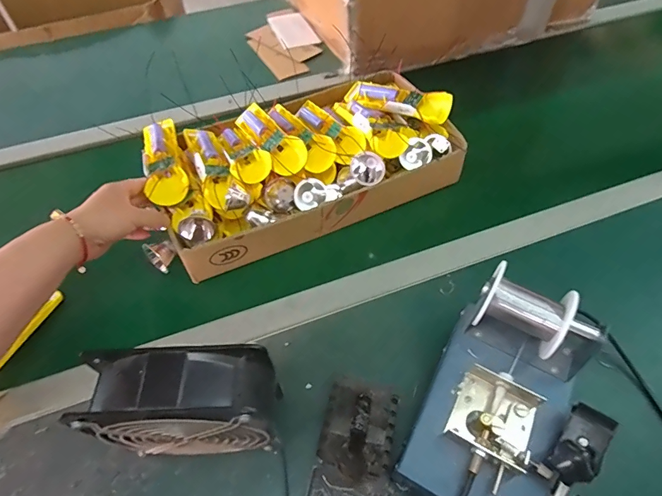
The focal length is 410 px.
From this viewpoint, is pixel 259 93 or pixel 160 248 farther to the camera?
pixel 259 93

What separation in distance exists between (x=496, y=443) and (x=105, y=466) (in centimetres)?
35.3

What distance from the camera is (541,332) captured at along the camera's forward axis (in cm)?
35.7

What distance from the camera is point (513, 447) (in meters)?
0.333

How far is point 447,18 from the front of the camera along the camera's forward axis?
0.724 meters

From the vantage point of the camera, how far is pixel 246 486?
38.3 centimetres

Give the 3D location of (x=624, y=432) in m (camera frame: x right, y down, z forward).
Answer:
(0.297, 0.187, 0.416)

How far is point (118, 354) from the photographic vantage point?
31.4cm

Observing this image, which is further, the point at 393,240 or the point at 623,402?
the point at 393,240

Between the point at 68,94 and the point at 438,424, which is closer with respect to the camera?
the point at 438,424

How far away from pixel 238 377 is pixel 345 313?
19.6 centimetres

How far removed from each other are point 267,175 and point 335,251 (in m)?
0.175

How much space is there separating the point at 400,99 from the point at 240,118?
9.00 inches

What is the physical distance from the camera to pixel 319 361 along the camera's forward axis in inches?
18.06

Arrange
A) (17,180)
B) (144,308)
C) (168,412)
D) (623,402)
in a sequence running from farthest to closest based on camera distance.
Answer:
(17,180) → (144,308) → (623,402) → (168,412)

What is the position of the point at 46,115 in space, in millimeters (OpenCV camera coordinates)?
(-610, -284, 881)

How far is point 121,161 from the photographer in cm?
70.0

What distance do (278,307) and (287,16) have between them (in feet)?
2.179

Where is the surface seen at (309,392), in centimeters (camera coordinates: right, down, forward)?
(-2.2, 15.4, 43.7)

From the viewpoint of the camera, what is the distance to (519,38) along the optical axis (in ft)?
2.529

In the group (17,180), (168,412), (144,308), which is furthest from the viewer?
(17,180)

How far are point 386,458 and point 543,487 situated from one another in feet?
0.432

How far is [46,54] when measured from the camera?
2.630 ft
